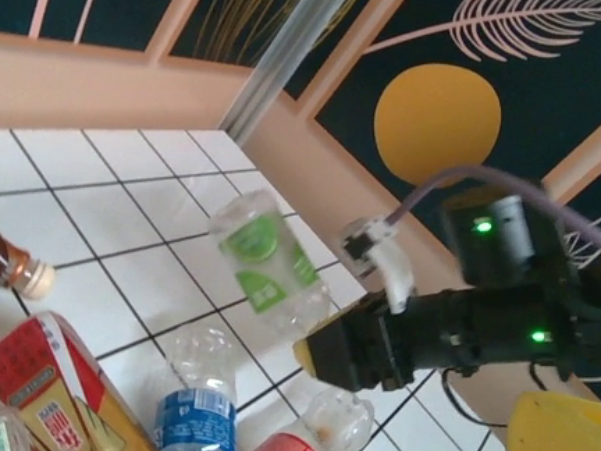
Which is nearer to bumping into the top border of the picture: the green-labelled bottle at pixel 260,255 or the blue-labelled bottle at pixel 195,415? Return JSON. -> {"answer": "the green-labelled bottle"}
Suppose the blue-labelled bottle at pixel 195,415 and the red-and-yellow bottle at pixel 66,415 swapped spots. In the image, which side of the blue-labelled bottle at pixel 195,415 would the red-and-yellow bottle at pixel 66,415 then be on: right or left? Return JSON. -> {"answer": "right"}
Rotate the picture 90 degrees anticlockwise: which edge, top or bottom, is the blue-labelled bottle at pixel 195,415 now closer to? Return JSON. -> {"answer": "bottom"}
Scanning sideways across the image, starting from which edge, left or right, would the red-and-yellow bottle at pixel 66,415 turn up sooner? Return JSON. -> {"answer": "left"}
